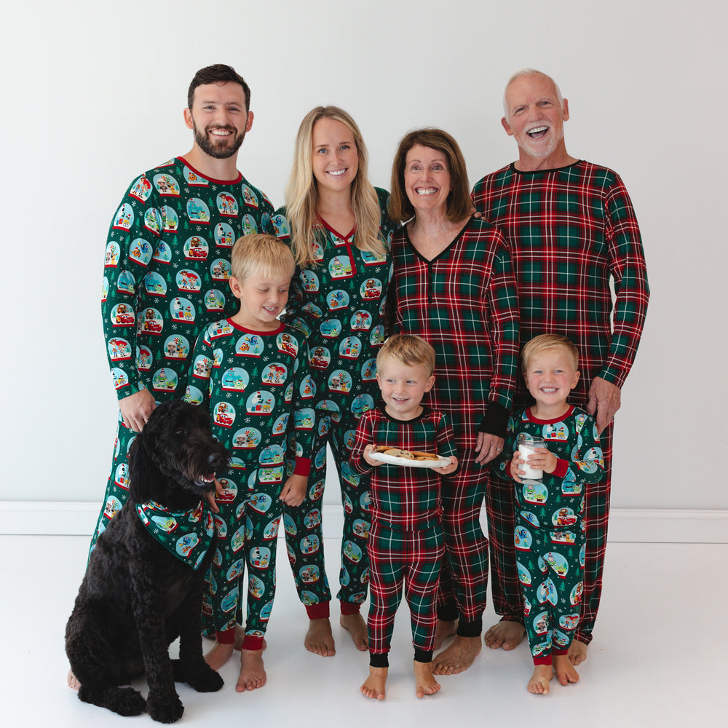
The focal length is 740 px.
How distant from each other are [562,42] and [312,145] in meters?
1.64

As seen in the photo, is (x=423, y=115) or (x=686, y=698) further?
(x=423, y=115)

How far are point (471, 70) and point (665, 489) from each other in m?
2.33

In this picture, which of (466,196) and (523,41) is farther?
(523,41)

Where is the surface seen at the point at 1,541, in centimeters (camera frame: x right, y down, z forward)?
(-182, 90, 371)

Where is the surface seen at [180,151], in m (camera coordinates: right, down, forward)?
(-0.89, -1.03, 3.56)

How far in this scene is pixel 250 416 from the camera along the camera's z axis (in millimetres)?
2365

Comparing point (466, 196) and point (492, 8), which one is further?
point (492, 8)

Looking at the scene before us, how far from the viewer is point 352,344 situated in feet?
8.43

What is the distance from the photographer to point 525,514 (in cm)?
248

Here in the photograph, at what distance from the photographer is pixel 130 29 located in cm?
347

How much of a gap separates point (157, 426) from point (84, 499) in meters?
1.97

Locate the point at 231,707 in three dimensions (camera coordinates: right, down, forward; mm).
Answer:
(-425, 1099, 2354)

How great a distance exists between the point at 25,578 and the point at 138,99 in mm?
2281

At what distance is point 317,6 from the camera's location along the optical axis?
3.44m

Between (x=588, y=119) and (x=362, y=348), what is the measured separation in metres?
1.82

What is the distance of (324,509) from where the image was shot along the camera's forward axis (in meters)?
3.82

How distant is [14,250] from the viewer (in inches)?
143

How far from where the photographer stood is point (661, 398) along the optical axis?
3.74m

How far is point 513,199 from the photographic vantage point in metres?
2.70

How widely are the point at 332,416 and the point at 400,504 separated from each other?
17.2 inches
